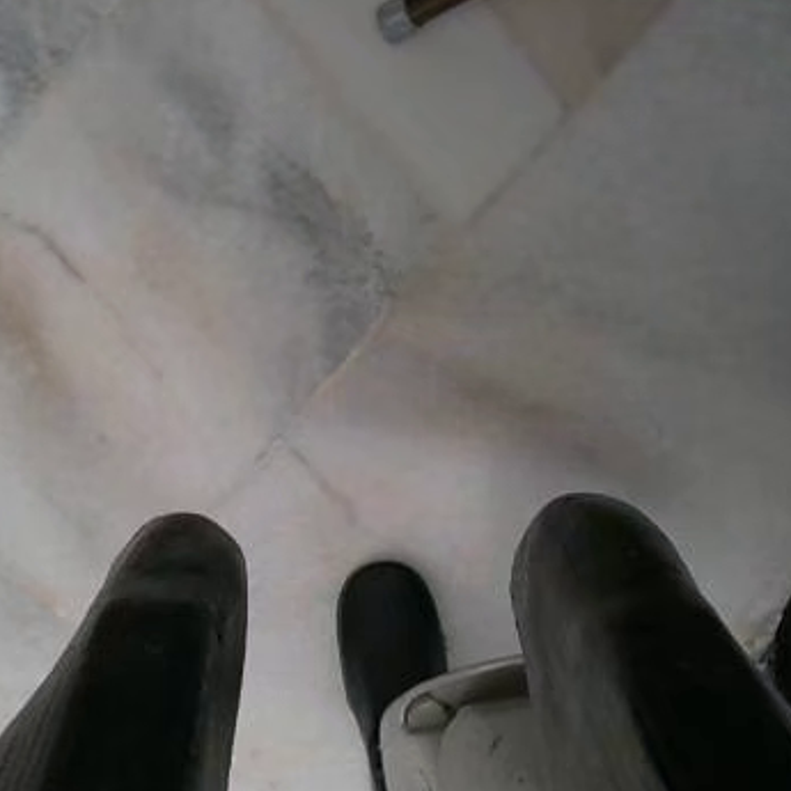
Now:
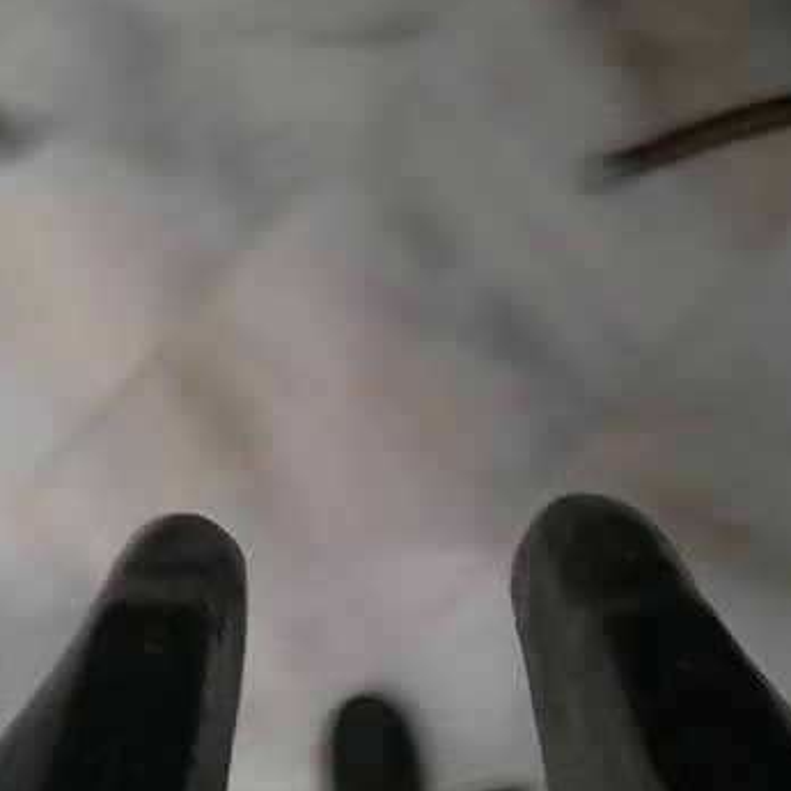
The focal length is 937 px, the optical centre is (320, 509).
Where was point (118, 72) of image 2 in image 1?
out of view
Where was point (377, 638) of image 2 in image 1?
hidden
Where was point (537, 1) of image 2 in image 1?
out of view
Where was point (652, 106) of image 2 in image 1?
out of view
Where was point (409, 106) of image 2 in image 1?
out of view
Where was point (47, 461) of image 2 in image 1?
out of view
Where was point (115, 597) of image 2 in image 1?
on the gripper
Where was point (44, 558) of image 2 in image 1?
out of view
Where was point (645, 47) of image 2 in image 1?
out of view
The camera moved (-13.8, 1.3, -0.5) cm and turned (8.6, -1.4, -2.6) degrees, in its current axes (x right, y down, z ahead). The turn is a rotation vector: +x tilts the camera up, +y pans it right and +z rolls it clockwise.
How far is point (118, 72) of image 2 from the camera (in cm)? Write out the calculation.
In image 1: out of view, so can't triangulate
Depth by eye: about 79.4 cm
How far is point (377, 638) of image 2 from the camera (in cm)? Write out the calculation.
In image 1: hidden, so can't triangulate
Depth by eye: about 66.2 cm
